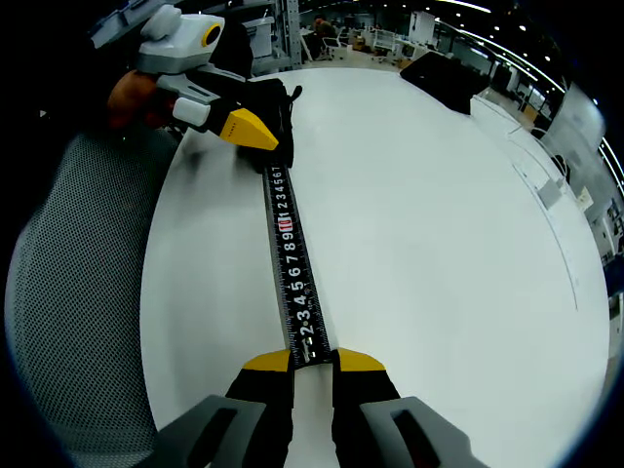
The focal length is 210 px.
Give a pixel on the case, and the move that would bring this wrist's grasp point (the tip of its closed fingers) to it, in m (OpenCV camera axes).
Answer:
[268,102], offset (-0.048, -0.201, 0.034)

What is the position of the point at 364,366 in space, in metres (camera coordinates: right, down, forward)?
(0.024, 0.056, 0.083)

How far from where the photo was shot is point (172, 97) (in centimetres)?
12.0

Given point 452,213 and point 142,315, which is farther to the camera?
point 452,213

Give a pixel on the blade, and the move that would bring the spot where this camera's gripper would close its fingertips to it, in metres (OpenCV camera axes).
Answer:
(290, 264), offset (-0.020, -0.050, 0.011)

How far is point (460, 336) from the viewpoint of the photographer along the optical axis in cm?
11.9

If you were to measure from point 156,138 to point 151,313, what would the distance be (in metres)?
0.27

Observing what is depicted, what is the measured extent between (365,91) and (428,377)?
408mm

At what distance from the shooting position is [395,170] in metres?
0.19

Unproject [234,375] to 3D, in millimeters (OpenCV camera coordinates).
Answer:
(-55, 90, 117)

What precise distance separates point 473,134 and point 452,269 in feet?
0.92

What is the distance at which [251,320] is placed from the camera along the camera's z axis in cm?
13.4

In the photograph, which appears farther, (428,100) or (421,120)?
(428,100)

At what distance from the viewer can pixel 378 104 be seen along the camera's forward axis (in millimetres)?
254

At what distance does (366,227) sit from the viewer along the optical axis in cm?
16.2

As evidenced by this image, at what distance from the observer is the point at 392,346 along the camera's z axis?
0.12m

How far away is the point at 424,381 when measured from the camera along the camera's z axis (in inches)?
4.26

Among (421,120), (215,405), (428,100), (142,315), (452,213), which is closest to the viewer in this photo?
(215,405)

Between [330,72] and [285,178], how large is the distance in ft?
1.29
